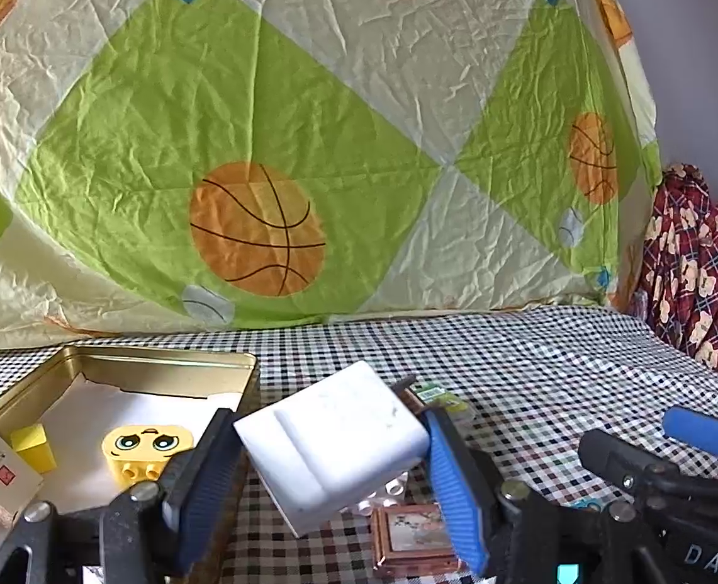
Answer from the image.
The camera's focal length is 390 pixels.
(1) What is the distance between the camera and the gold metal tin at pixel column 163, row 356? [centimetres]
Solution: About 29.3 centimetres from the camera.
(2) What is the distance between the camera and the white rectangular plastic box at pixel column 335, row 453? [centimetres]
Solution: About 9.7 centimetres from the camera.
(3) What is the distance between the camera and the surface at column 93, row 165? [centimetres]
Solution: About 33.1 centimetres from the camera.
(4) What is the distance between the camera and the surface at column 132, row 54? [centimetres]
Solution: About 31.0 centimetres from the camera.
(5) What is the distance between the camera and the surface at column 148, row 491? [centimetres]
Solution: About 6.7 centimetres from the camera.
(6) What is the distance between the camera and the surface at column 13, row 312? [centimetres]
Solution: About 34.4 centimetres from the camera.
